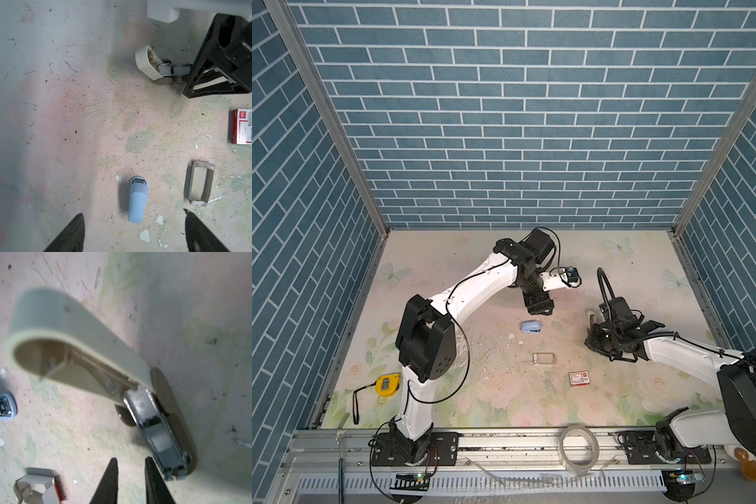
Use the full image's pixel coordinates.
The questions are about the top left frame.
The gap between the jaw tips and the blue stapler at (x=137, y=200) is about 11.3 cm.
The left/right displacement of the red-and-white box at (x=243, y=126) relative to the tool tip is 17.2 cm right.
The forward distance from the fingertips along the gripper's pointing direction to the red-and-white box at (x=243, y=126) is 13.9 cm.
